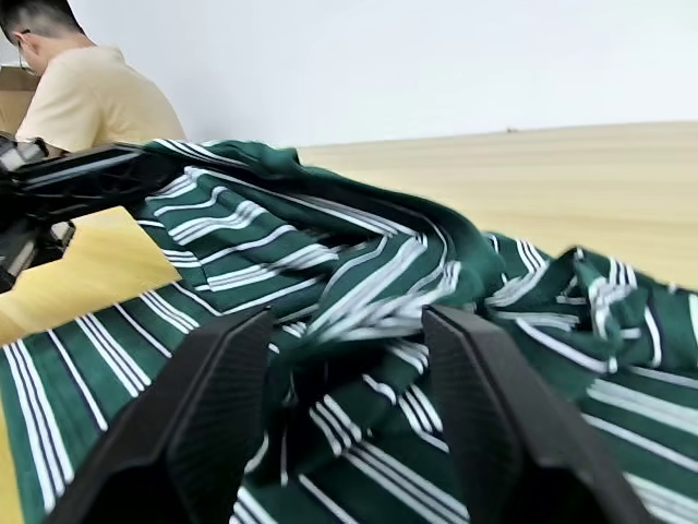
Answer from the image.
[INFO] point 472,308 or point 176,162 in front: point 472,308
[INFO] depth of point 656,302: 150 millimeters
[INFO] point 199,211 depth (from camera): 179 millimeters
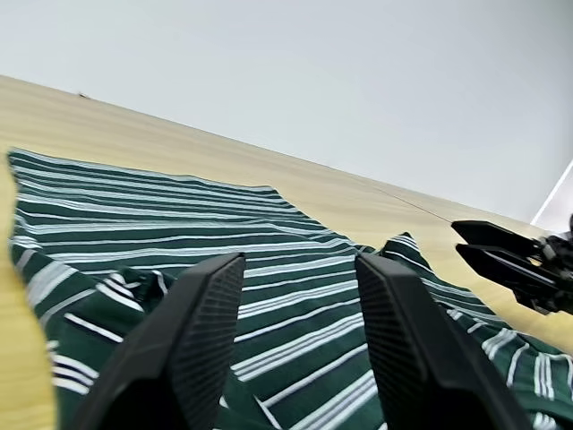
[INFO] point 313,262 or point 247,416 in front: point 247,416
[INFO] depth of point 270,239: 296 millimeters
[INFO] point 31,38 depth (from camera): 529 millimeters
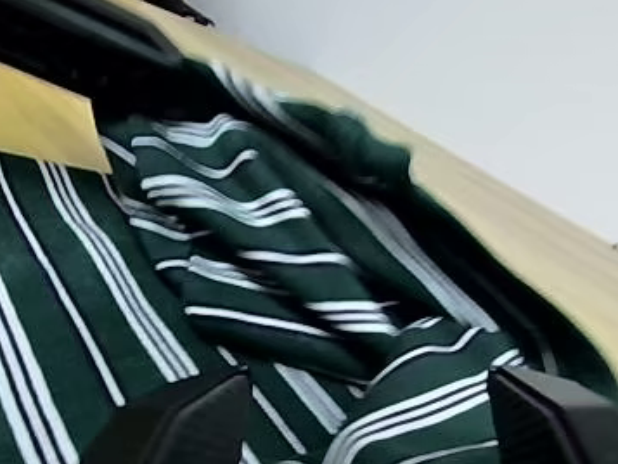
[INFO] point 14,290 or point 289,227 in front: point 14,290
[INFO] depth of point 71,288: 169 millimeters
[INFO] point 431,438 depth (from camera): 118 millimeters
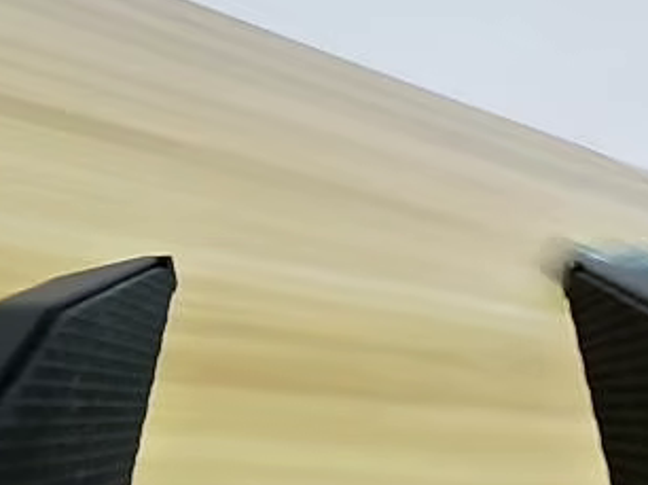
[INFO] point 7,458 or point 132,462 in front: point 7,458
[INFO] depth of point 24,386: 64 millimeters
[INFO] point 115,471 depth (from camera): 86 millimeters
